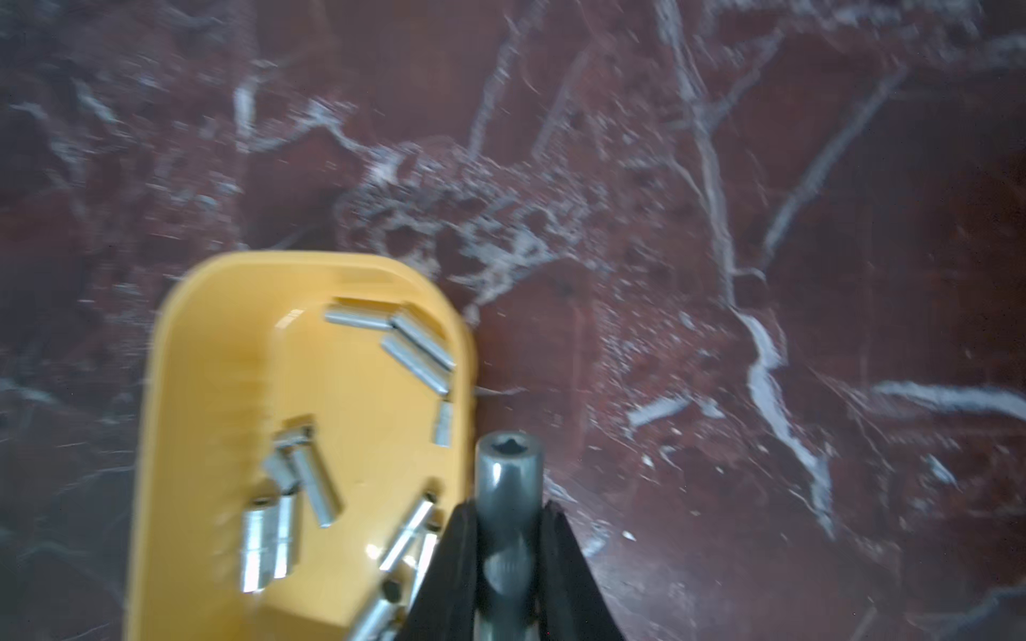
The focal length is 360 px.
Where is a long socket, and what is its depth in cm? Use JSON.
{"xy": [511, 457], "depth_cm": 8.3}
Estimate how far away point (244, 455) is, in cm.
22.8
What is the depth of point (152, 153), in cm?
27.3
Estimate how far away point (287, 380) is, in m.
0.239
